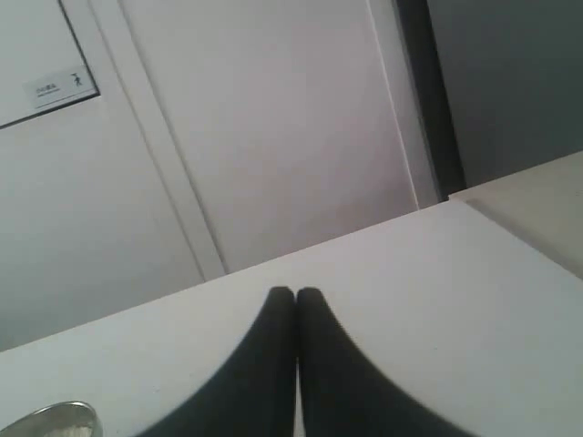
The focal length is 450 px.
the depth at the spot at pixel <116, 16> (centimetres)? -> 93.6 centimeters
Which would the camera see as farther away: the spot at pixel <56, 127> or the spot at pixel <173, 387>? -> the spot at pixel <56, 127>
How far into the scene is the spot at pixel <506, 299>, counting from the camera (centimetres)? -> 46.3 centimeters
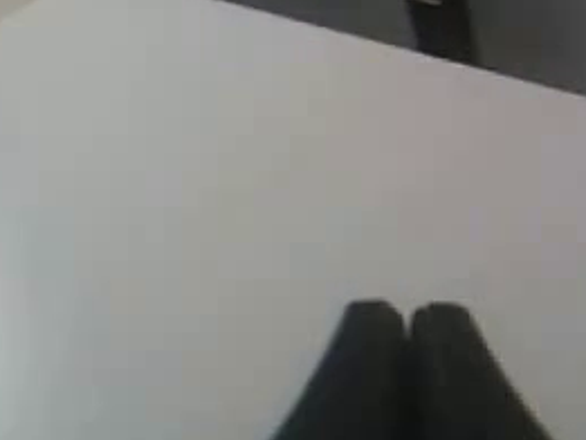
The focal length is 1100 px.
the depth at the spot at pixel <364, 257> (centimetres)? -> 67.6 centimeters
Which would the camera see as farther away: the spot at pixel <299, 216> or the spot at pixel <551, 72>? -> the spot at pixel <551, 72>
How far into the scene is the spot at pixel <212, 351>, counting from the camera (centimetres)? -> 65.7 centimeters
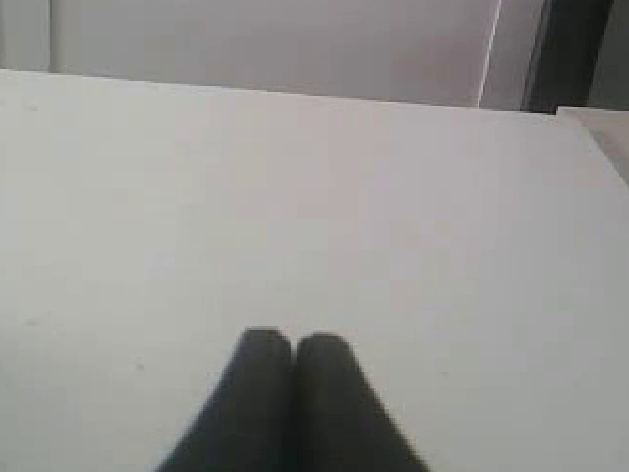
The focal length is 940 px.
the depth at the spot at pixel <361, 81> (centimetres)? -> 80.7 centimeters
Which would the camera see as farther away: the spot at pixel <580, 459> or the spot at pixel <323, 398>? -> the spot at pixel <580, 459>
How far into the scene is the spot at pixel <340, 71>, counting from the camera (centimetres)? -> 80.3 centimeters
